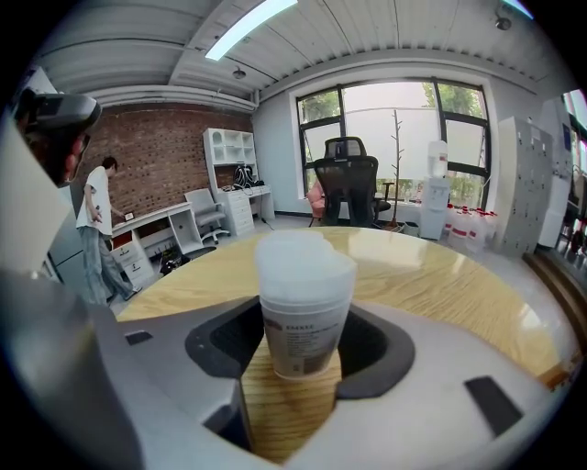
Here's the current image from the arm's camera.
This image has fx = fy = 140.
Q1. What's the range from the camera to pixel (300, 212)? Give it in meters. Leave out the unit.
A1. 3.02

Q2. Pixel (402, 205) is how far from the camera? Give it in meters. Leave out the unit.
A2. 1.84

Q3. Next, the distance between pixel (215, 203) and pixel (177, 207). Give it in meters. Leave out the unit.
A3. 0.93

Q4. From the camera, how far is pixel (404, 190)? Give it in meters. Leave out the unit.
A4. 2.01

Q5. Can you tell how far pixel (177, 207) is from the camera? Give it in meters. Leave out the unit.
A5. 1.49

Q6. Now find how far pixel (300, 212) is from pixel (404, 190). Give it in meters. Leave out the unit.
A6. 2.10

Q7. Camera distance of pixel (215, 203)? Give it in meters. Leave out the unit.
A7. 2.38

